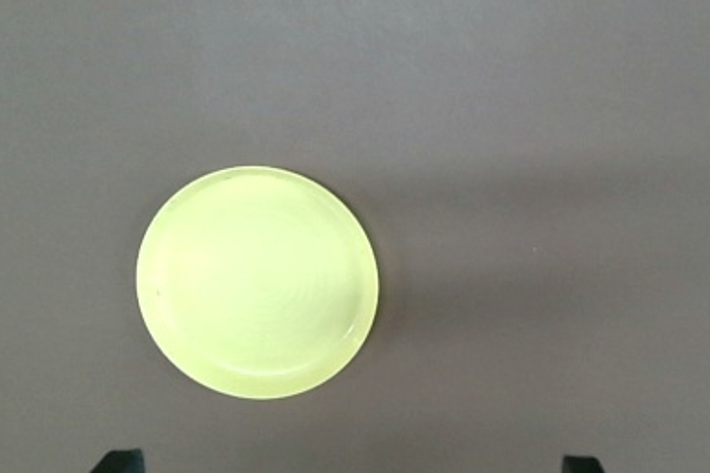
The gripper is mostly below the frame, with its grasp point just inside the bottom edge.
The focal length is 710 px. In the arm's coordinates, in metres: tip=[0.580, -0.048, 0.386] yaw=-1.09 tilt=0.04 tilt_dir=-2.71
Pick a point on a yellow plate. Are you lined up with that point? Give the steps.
Yellow plate: pixel (258, 265)
Spot straight below the gripper: (388, 209)
Offset right in the image ≈ -0.102 m
Offset up in the image ≈ -0.043 m
Image right, in the arm's axes = (cos(yaw), sin(yaw)) = (cos(-1.09), sin(-1.09)) = (0.462, -0.887)
Image up, in the arm's axes = (-sin(yaw), cos(yaw)) = (0.887, 0.462)
Move = offset right × image right + offset up × image up = -0.102 × (0.462, -0.887) + (-0.043) × (0.887, 0.462) = (-0.085, 0.071) m
Target = tip + move = (0.580, -0.048) + (-0.085, 0.071) = (0.495, 0.023) m
Distance to move = √((-0.085)² + 0.071²) = 0.111 m
Lined up (within 0.02 m)? 0.111 ≥ 0.02, so no
